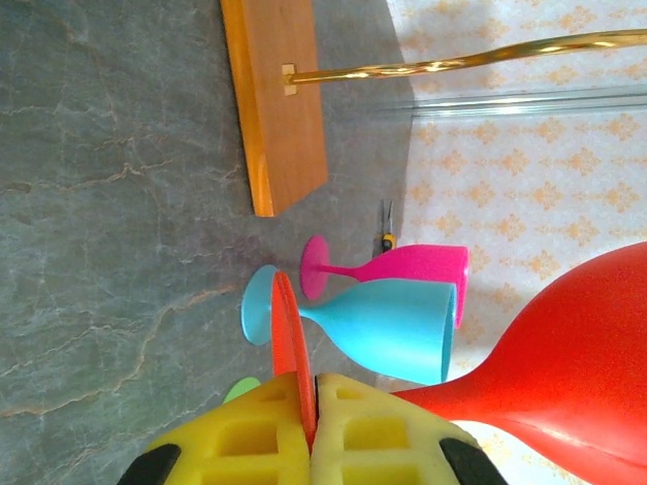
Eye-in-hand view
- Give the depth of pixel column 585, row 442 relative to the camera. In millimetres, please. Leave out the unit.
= 123
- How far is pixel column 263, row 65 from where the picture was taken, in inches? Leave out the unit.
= 12.2
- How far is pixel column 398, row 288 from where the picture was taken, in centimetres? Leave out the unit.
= 30.7
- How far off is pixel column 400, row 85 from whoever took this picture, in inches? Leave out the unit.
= 31.1
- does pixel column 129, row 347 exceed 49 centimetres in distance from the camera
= no
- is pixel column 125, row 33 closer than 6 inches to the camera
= no
